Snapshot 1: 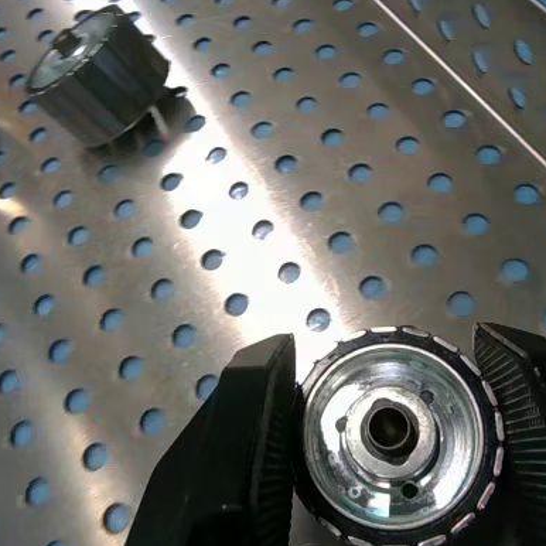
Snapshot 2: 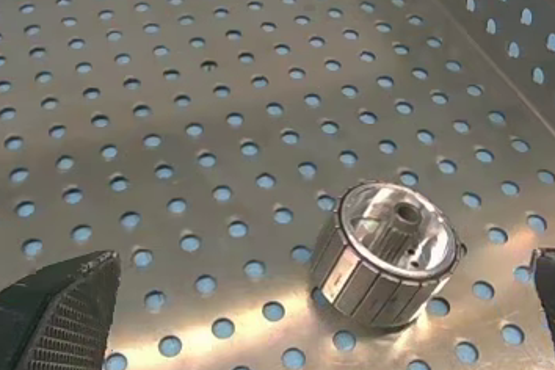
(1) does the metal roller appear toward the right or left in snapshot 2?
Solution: Right.
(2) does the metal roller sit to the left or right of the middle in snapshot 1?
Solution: Left.
